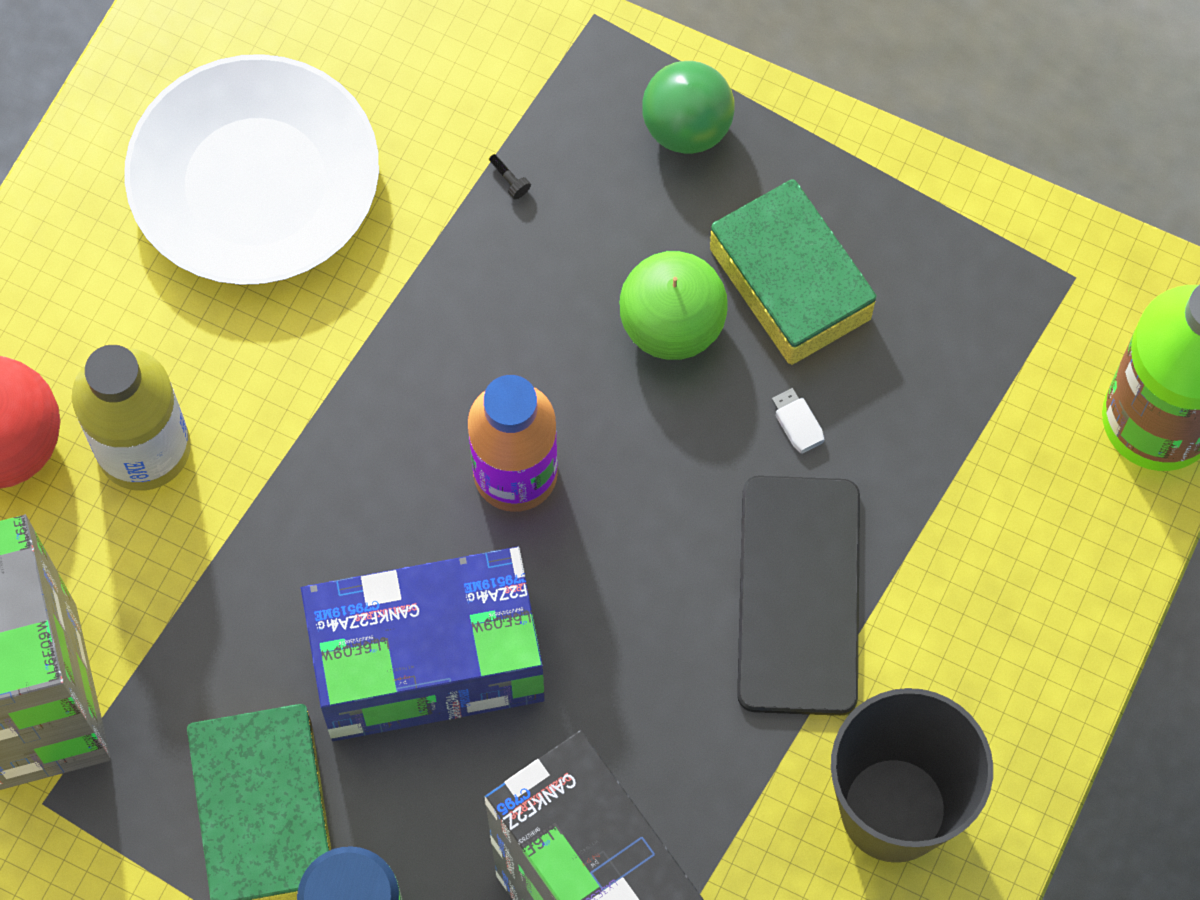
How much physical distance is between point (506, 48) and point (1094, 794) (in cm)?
97.4

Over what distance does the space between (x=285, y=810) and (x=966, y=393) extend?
0.477 metres

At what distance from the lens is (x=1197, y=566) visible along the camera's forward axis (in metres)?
2.547

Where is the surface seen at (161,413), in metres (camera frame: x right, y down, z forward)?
(-0.249, -0.021, 1.649)

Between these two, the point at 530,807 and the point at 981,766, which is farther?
the point at 981,766

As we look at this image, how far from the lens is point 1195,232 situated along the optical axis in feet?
7.157

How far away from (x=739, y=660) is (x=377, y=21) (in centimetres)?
47.6

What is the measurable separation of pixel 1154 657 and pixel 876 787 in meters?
0.918

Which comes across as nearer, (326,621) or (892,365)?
(326,621)

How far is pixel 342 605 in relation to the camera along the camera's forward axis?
162.2cm

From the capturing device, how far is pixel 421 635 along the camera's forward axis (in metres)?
1.616

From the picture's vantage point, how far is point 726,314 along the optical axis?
5.685 ft

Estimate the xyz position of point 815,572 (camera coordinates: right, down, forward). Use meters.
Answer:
(0.126, 0.072, 1.699)

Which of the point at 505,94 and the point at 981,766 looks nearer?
the point at 981,766

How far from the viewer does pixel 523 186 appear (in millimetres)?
1780

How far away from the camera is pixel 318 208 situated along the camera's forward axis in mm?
1785

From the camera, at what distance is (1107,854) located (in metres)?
2.458

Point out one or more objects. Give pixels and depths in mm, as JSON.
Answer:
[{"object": "bolt", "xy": [515, 183], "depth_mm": 1780}, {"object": "plate", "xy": [251, 169], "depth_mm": 1794}]
